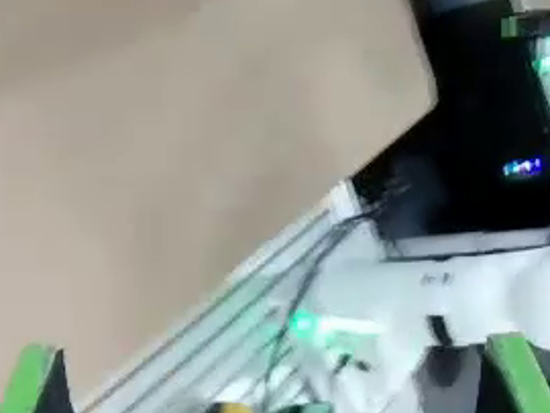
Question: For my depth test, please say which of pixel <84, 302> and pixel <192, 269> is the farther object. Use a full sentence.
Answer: Seen from the camera, of pixel <84, 302> and pixel <192, 269> the further one is pixel <192, 269>.

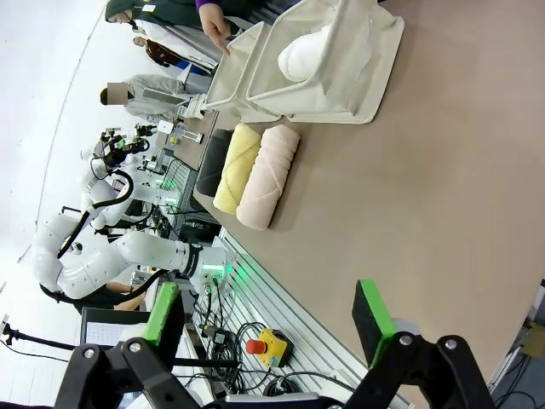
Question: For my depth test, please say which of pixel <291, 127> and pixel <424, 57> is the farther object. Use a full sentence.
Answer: Seen from the camera, of pixel <291, 127> and pixel <424, 57> the further one is pixel <291, 127>.

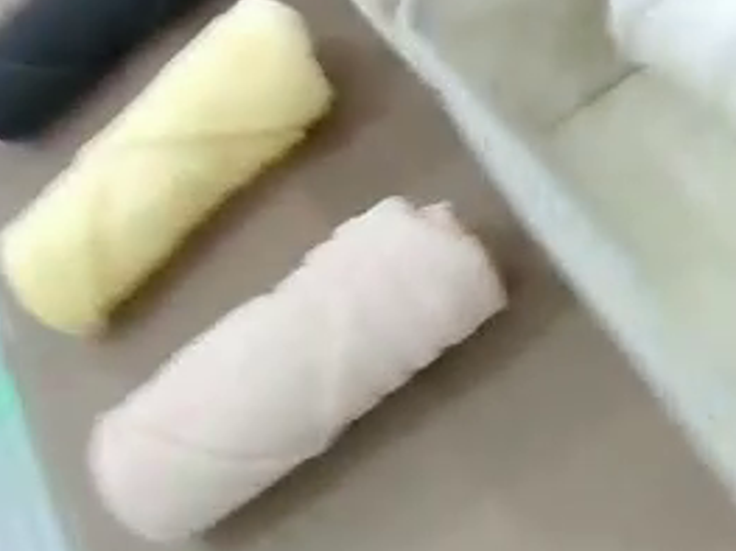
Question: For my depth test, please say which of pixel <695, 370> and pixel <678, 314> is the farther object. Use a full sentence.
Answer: Seen from the camera, of pixel <695, 370> and pixel <678, 314> the further one is pixel <678, 314>.

